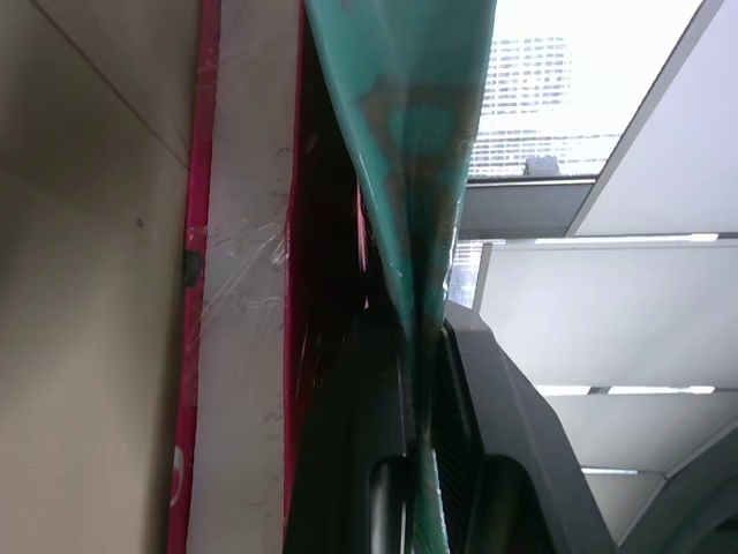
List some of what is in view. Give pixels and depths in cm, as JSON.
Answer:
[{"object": "teal cover", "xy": [404, 128], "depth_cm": 7.6}]

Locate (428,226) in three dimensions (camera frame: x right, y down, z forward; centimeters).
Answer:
(1.0, -0.9, 7.6)

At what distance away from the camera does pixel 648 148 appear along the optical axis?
0.87 meters

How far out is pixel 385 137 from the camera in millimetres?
77

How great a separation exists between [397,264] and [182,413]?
0.218 ft

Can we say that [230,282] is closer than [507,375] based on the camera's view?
No

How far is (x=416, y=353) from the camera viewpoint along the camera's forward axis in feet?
0.24

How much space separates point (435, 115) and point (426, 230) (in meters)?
0.02

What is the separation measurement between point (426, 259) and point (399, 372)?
2.0 cm

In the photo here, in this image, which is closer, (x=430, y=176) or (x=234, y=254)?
(x=430, y=176)

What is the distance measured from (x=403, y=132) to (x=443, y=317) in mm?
32

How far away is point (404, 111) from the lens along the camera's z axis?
0.08 metres

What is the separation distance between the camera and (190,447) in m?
0.11

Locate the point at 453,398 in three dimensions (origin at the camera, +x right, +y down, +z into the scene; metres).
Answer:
(0.012, 0.018, 0.067)

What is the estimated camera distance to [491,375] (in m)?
0.07

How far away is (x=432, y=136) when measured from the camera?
3.00 inches

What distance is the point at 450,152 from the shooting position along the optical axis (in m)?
0.08
